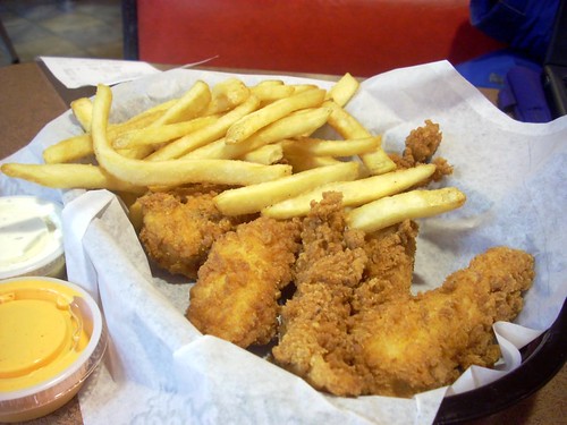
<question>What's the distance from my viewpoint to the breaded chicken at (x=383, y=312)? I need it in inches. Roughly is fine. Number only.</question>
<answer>13</answer>
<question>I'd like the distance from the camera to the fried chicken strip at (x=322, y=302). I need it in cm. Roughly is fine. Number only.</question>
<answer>32</answer>
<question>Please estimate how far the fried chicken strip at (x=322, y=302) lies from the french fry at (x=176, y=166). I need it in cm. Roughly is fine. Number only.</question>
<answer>10</answer>
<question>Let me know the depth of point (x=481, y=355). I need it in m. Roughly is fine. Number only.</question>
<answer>0.33</answer>
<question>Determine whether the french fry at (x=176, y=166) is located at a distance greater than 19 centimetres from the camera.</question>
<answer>yes</answer>
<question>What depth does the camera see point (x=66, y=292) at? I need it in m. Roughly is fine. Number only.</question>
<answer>0.34</answer>
